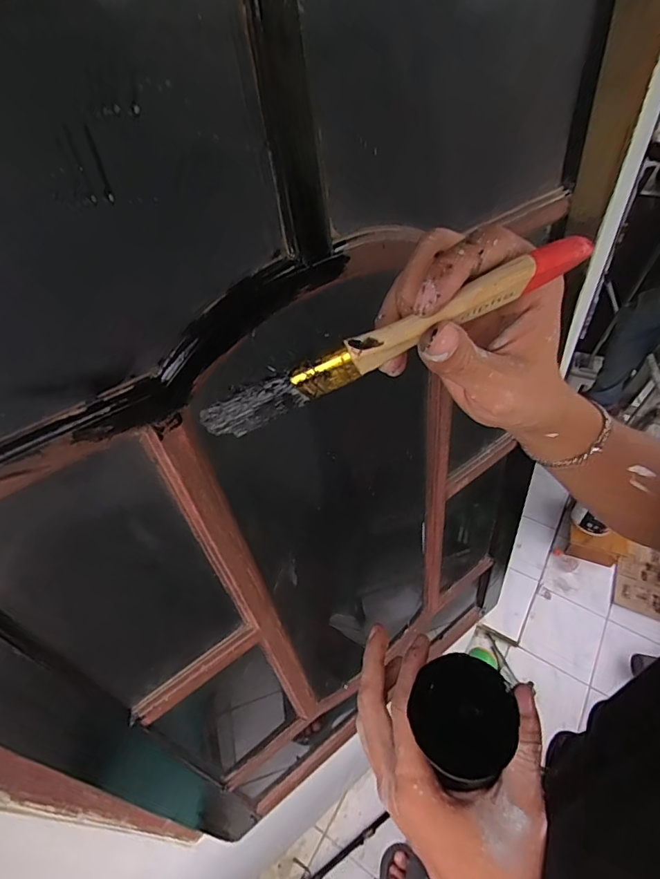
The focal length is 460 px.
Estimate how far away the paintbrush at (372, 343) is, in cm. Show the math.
Opposite edges: (204, 429), (594, 245)
Physical size across the line of sight: about 17.9 cm
Size in pixels = sqrt((594 - 204)^2 + (429 - 245)^2) = 431 px
Distance from the camera = focal length * physical size / size in pixels = 460 * 17.9 / 431 = 19.1 cm
